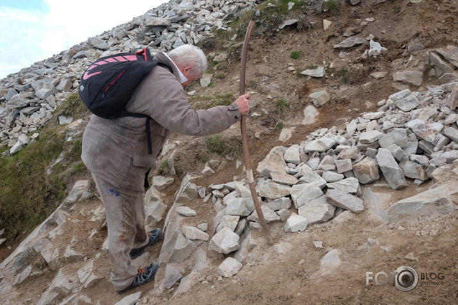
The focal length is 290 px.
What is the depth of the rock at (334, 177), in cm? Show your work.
Edges: (321, 176), (344, 176)
Actual span ≈ 32.3 cm
Span in the image = 344 - 321 = 23 px
Distance from the camera = focal length · actual span / span in the image = 290 · 32.3 / 23 = 407.3 cm
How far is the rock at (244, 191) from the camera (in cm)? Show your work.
Edges: (235, 190), (250, 190)
Actual span ≈ 22.5 cm
Span in the image = 250 - 235 = 15 px
Distance from the camera = focal length · actual span / span in the image = 290 · 22.5 / 15 = 435.0 cm
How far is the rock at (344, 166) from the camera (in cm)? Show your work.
Edges: (335, 164), (352, 164)
Actual span ≈ 24.7 cm
Span in the image = 352 - 335 = 17 px
Distance from the camera = focal length · actual span / span in the image = 290 · 24.7 / 17 = 421.4 cm
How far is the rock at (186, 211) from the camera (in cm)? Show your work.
Edges: (176, 211), (195, 211)
Actual span ≈ 32.3 cm
Span in the image = 195 - 176 = 19 px
Distance from the camera = focal length · actual span / span in the image = 290 · 32.3 / 19 = 493.0 cm
